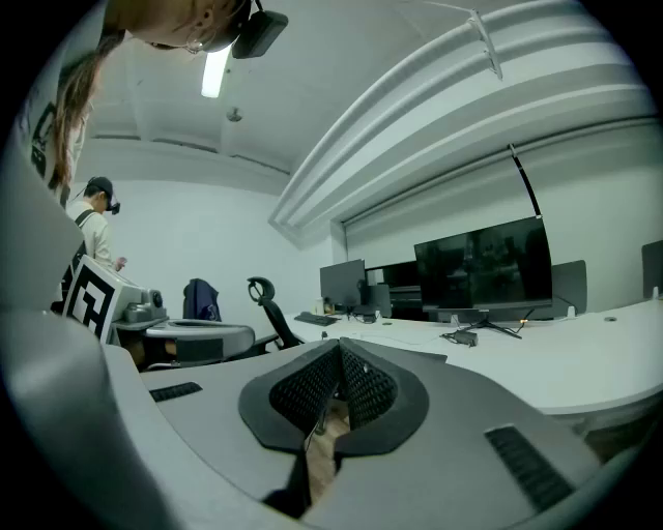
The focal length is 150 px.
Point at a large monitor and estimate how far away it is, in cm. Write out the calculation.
Location: (344, 281)
Opposite edges: (342, 263), (342, 304)
Size in the image = 304 - 263 = 41 px
Physical size ≈ 34.7 cm
Distance = focal length * physical size / size in the image = 150 * 34.7 / 41 = 127.0 cm
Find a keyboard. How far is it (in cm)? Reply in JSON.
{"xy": [307, 317], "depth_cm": 124.5}
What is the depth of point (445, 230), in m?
0.975
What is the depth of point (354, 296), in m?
1.169
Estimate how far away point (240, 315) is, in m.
1.597
